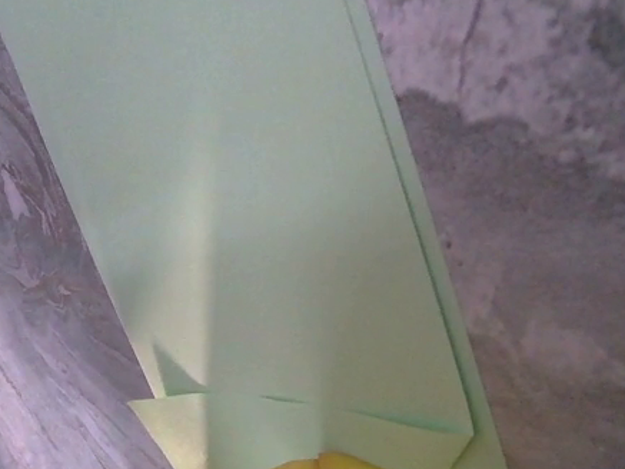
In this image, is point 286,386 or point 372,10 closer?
point 372,10

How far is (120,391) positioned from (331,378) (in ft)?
0.355

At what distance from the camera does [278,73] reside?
2.84 inches

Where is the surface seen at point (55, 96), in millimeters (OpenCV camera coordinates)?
(-60, -32, 132)

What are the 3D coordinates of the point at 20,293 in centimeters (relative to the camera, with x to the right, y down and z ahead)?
(-12.1, 2.5, 22.9)

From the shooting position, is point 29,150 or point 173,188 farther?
point 29,150

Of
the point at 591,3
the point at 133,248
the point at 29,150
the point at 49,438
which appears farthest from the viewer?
the point at 49,438

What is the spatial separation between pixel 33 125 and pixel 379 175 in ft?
0.392

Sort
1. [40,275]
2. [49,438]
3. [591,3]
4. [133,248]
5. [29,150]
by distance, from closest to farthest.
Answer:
[591,3] → [133,248] → [29,150] → [40,275] → [49,438]

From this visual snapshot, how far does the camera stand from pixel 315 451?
3.65 inches

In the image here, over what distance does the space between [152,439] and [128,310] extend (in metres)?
0.046

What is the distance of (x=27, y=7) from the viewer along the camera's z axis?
0.417ft

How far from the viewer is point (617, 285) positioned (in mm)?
48

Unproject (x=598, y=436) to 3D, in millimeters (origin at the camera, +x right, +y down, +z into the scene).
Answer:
(28, 20, 53)

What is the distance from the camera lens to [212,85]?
0.275 feet

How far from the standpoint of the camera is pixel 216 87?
83mm

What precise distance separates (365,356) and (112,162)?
0.238ft

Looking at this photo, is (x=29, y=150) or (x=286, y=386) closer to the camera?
(x=286, y=386)

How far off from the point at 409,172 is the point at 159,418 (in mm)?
111

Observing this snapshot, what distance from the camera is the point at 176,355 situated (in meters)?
0.124

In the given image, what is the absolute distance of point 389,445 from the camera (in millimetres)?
78

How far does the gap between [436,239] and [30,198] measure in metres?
0.150

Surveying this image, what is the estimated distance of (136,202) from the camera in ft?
0.380
